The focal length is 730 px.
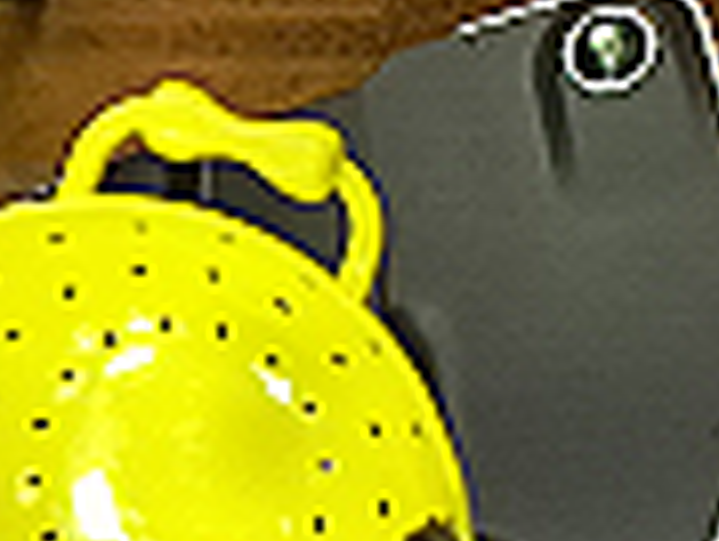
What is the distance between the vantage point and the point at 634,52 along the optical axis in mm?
436

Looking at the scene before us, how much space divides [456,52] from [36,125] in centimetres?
80.1

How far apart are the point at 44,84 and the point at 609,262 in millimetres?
929

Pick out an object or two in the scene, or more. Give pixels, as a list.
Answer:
- loop handle (311, 157)

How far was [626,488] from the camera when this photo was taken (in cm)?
40.0

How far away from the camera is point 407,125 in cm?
49.4

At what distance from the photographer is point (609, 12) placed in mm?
442

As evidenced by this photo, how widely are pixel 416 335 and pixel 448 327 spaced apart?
22 mm

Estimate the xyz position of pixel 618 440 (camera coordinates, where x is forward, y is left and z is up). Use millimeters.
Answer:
(406, -141, -93)

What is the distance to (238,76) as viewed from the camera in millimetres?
912

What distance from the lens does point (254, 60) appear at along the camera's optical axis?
90.2 centimetres

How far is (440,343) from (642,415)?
0.122 metres

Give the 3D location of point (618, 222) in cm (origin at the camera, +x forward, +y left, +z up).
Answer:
(42.5, -15.0, 2.9)

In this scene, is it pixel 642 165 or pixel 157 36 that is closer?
pixel 642 165

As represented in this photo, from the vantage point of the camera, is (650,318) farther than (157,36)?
No

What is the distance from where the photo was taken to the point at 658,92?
42.6cm

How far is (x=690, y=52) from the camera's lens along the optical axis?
16.65 inches
